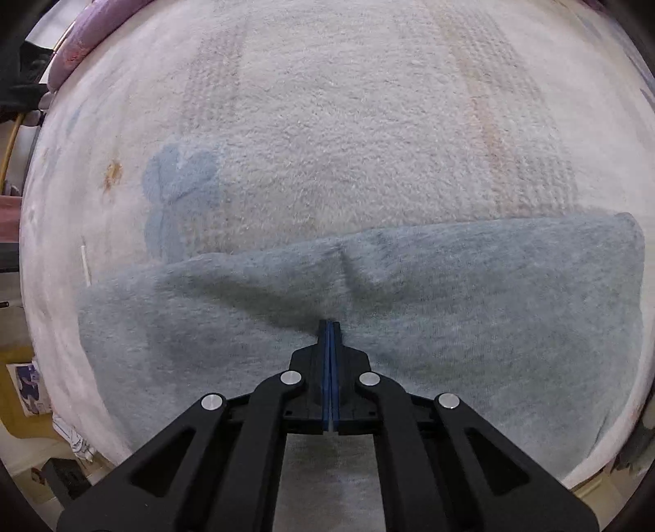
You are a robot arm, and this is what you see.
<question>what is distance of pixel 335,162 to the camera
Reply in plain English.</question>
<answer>Looks like 12.6 cm.</answer>
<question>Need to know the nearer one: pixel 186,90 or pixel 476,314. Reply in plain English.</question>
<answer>Pixel 476,314 is closer to the camera.</answer>
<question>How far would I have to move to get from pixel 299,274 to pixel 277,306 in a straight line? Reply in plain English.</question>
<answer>It's about 1.9 cm.</answer>
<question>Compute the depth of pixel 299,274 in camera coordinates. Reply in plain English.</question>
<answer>It's roughly 11.8 cm from the lens.</answer>
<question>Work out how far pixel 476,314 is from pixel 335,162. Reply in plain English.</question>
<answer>I get 10.9 cm.</answer>
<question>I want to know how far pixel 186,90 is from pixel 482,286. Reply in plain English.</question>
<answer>Looks like 24.1 cm.</answer>
